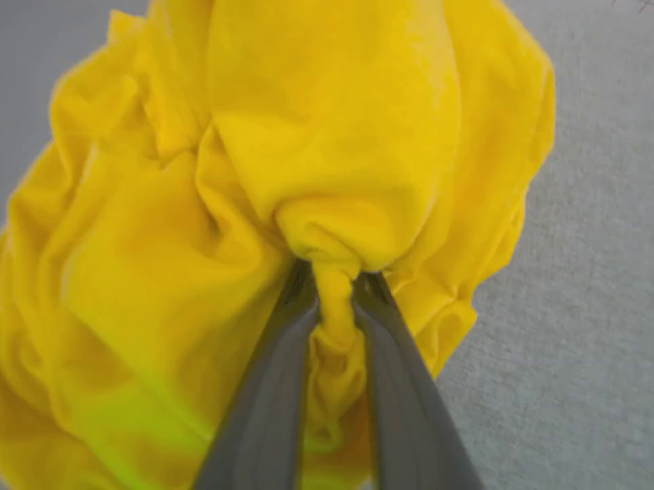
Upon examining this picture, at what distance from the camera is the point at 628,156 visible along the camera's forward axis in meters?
0.137

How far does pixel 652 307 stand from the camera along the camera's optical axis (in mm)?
120

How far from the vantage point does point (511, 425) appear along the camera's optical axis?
0.113 m

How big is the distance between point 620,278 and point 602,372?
3.6 centimetres

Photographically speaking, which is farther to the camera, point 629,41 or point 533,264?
point 629,41

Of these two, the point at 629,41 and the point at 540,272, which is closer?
the point at 540,272

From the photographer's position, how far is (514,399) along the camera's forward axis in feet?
0.376

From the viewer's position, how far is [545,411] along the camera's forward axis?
0.113 metres

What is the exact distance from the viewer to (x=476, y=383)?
0.116 meters

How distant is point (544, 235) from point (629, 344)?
4.7 centimetres

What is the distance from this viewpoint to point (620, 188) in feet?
0.435

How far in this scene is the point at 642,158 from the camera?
0.447 feet

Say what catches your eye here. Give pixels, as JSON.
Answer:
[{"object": "garment", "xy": [326, 122]}]

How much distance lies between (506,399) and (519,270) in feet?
0.150

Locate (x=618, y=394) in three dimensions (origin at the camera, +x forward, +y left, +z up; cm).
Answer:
(11.3, -10.0, -5.2)

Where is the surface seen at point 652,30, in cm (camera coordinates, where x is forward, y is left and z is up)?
(16.0, -16.7, 11.0)
